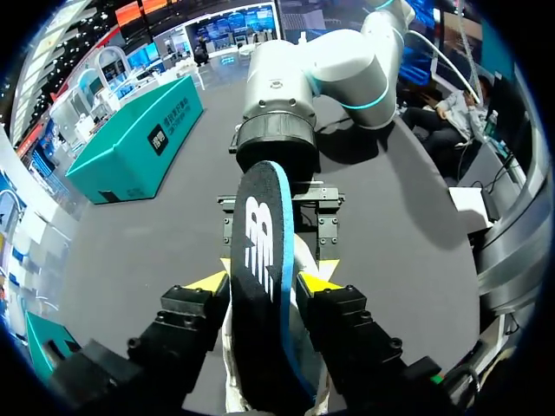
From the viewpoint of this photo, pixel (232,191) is 30 centimeters away.
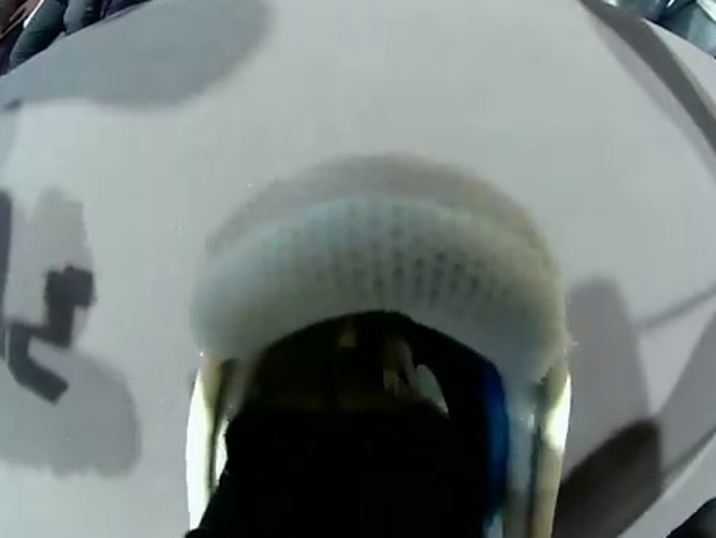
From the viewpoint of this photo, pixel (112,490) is 13 centimeters away.
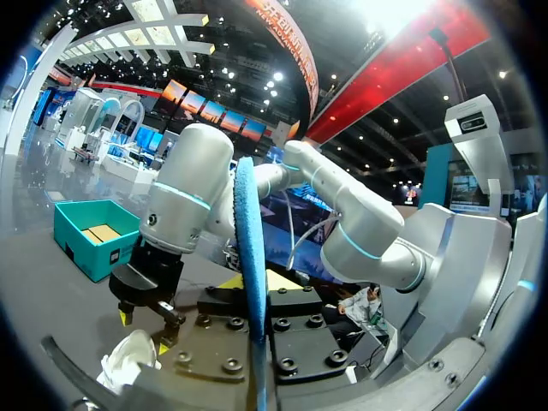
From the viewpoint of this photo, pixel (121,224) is 66 centimeters away.
